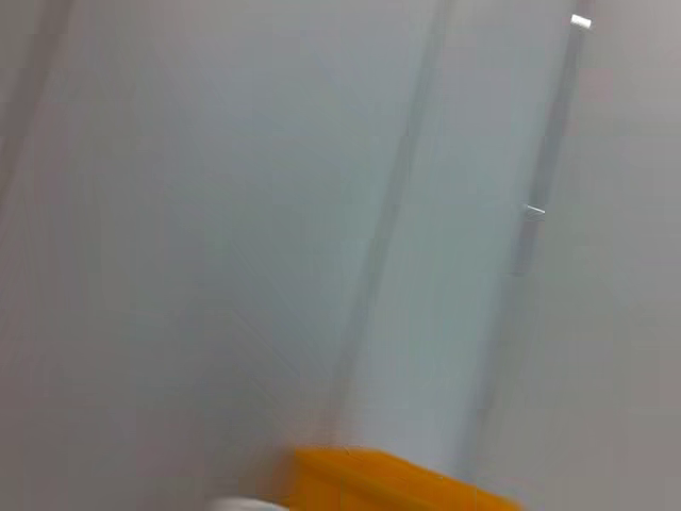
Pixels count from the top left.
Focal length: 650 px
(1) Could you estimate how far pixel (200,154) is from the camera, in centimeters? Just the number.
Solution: 51
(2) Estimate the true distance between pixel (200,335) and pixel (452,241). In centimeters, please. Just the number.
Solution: 38
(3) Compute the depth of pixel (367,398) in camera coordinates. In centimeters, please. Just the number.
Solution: 72
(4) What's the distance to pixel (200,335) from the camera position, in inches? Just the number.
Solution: 21
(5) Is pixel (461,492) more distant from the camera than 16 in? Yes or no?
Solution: yes
